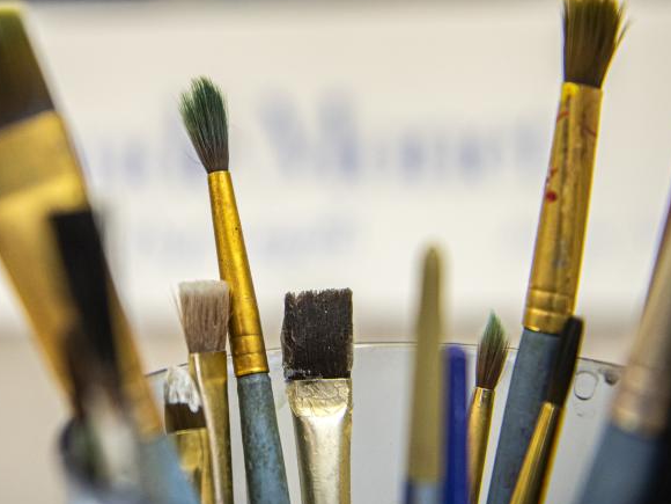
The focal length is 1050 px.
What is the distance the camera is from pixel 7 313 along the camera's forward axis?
0.58 metres

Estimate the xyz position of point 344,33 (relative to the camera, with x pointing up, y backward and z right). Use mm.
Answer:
(114, -551, 4)

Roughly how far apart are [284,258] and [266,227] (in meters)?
0.02

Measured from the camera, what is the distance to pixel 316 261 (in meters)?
0.57

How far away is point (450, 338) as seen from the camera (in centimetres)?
55

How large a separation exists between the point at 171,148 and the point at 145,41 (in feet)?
0.19

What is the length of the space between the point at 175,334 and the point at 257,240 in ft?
0.30

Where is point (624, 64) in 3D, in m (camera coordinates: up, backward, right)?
(0.10, -0.56, 0.15)

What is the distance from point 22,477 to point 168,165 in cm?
22

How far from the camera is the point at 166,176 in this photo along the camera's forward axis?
561mm

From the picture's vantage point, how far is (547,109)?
22.3 inches

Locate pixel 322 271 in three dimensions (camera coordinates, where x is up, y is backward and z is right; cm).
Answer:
(-1, -57, -1)

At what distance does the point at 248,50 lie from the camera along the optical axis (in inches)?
21.8

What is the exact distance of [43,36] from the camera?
55cm

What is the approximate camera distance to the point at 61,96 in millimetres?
555

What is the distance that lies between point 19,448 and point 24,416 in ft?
0.07

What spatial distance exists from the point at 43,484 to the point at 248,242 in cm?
21

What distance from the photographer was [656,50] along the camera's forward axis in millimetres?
554
